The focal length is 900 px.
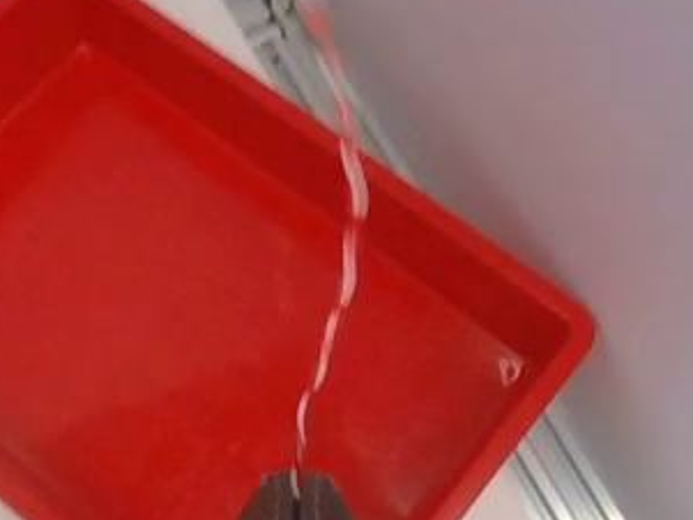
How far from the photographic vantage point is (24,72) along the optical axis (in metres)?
0.647

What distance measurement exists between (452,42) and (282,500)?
1.524 feet

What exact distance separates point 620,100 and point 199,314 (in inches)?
11.82

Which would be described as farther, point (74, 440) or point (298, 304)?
point (298, 304)

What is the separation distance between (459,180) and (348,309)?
115 millimetres

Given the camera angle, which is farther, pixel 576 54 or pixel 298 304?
pixel 298 304

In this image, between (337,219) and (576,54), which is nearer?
(576,54)

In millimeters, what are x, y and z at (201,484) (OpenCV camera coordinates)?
(-91, 141, 549)

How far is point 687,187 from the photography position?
1.332 ft

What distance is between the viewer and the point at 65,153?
0.647m

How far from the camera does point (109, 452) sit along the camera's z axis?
55.5 cm

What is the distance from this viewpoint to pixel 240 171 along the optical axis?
0.642 metres

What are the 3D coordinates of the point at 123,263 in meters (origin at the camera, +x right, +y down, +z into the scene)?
(-0.153, 0.003, 0.612)

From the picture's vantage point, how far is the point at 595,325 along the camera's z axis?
1.733 feet

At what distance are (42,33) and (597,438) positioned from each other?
46.9cm

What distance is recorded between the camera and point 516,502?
559 mm

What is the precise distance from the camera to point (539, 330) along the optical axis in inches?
21.57
